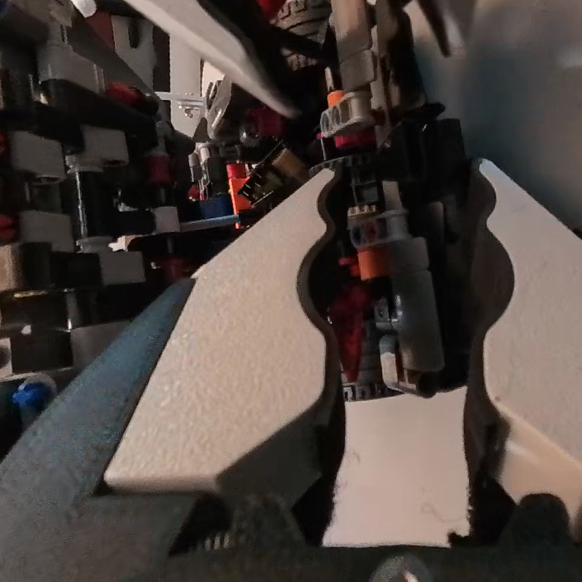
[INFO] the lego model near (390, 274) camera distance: 13.9 cm
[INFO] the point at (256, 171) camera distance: 19.5 cm
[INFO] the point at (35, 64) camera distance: 13.0 cm
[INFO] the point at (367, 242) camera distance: 14.1 cm
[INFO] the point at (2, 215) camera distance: 11.1 cm
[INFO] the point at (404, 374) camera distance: 13.3 cm
